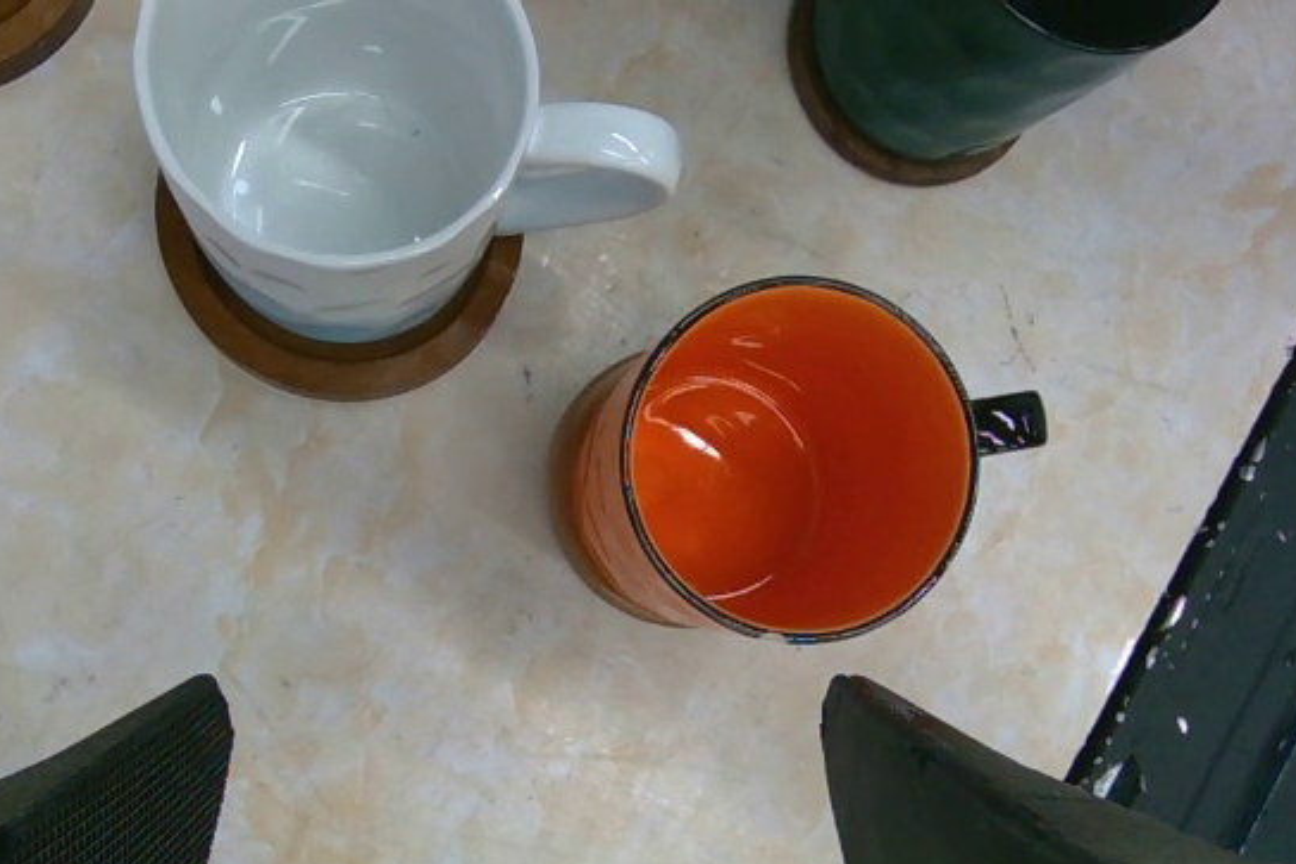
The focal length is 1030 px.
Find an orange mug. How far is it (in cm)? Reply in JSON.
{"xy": [770, 446], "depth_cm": 32.8}
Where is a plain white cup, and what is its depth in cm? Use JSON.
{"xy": [363, 148], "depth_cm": 31.0}
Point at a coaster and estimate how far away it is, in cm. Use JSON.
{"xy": [327, 370], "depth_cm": 30.9}
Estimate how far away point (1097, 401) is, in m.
0.357
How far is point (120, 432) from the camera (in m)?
0.309
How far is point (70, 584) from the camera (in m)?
0.306
